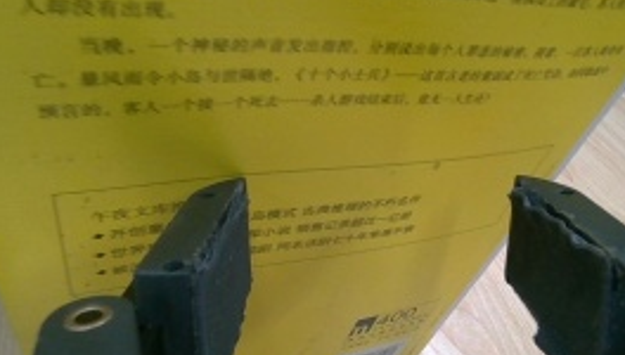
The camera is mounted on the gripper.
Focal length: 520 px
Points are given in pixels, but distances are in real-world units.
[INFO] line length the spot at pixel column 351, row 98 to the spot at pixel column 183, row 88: 0.03m
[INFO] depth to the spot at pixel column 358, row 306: 0.17m
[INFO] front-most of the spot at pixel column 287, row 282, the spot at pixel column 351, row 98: the spot at pixel column 351, row 98
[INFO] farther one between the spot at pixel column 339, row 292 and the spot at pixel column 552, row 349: the spot at pixel column 339, row 292
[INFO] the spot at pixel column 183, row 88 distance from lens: 0.09m
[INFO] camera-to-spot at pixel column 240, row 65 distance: 0.09m
